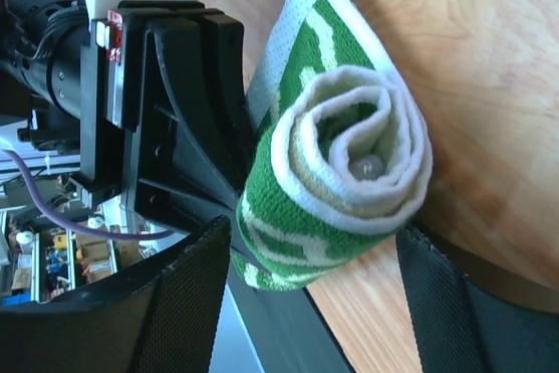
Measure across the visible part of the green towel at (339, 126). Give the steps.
Physical size ≈ 9.9 cm
Opposite edges: (327, 271), (351, 2)
Size in the image = sqrt((351 - 327)^2 + (271 - 2)^2) = 270 px
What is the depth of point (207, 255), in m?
0.12
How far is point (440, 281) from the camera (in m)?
0.10
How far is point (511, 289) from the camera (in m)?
0.08
